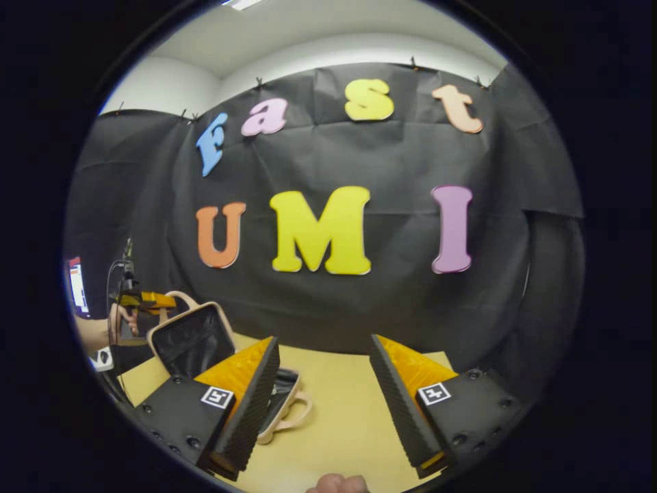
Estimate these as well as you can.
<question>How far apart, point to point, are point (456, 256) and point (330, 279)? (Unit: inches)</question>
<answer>approx. 17.8 in</answer>
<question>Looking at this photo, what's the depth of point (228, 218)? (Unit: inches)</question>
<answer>approx. 36.0 in</answer>
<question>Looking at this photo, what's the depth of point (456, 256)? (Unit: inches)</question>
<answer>approx. 26.5 in</answer>
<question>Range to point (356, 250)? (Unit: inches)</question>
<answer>approx. 30.0 in</answer>
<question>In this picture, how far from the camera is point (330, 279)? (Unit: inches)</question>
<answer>approx. 31.5 in</answer>
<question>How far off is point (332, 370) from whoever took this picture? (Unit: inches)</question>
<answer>approx. 27.7 in</answer>
